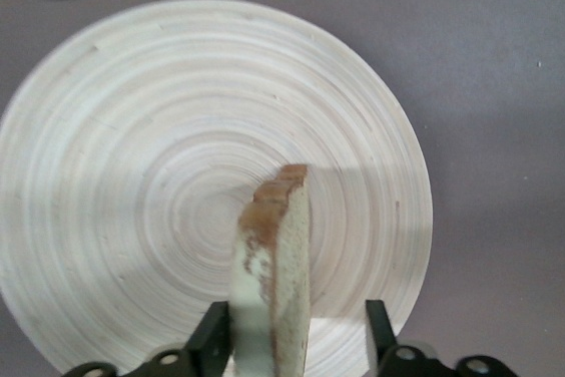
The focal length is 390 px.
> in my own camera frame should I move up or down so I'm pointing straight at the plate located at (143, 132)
up
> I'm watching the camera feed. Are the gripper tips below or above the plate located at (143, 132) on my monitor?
below
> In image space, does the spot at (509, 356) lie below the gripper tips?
yes
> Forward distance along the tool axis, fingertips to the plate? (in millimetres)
118
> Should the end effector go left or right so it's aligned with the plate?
left
